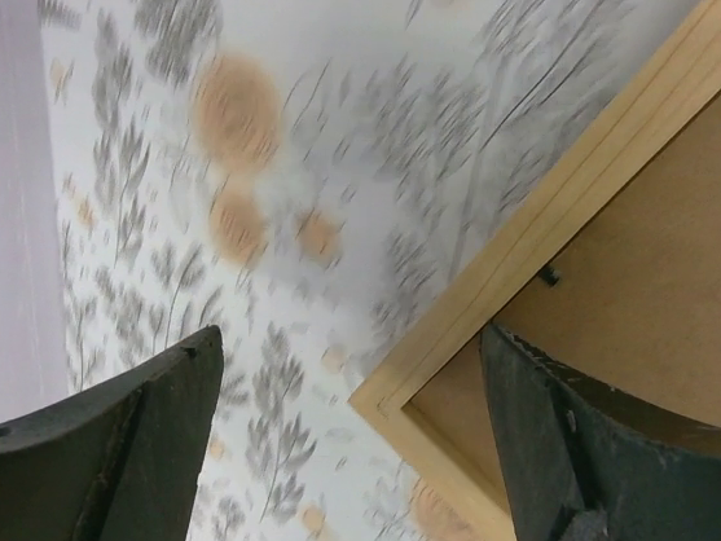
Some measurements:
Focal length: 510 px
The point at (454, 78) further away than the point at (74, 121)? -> No
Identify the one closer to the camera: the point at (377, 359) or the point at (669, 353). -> The point at (669, 353) is closer to the camera.
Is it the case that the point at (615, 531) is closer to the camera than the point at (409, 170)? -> Yes
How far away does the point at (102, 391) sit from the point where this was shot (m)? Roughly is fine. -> Its depth is about 0.09m.
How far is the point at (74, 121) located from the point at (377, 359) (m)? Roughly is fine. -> Around 0.18m.
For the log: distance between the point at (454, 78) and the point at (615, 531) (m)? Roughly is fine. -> approx 0.12m
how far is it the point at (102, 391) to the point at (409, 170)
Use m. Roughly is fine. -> It's about 0.10m.
